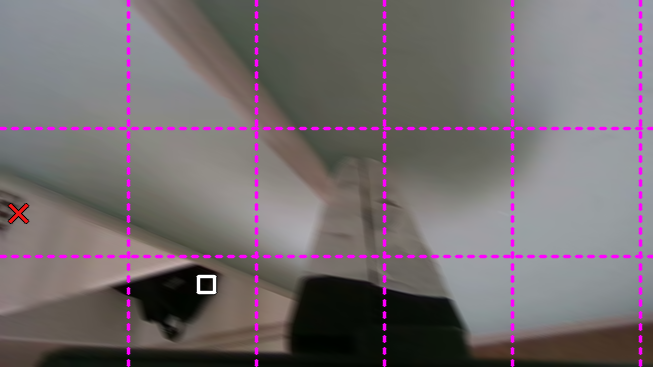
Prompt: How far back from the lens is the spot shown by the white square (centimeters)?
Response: About 88.2 centimetres.

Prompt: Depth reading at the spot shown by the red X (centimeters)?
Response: About 57.3 centimetres.

